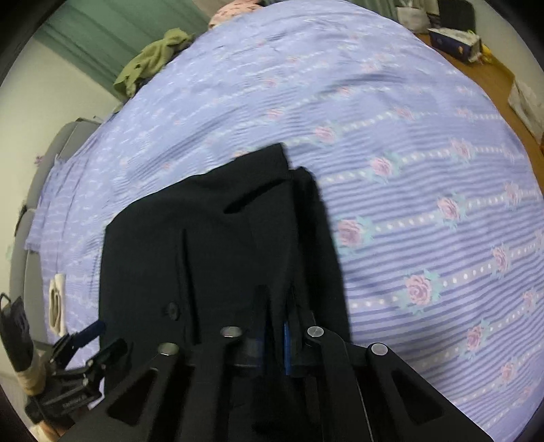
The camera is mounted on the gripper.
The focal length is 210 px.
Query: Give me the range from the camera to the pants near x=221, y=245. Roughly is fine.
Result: The estimated depth of the pants near x=221, y=245 from the camera is 148 mm.
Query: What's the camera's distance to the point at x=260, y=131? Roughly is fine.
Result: Relative to the camera, the point at x=260, y=131 sits at a depth of 205 mm.
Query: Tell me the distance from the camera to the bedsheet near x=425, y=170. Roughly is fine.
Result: From where the picture was taken, the bedsheet near x=425, y=170 is about 130 mm away.
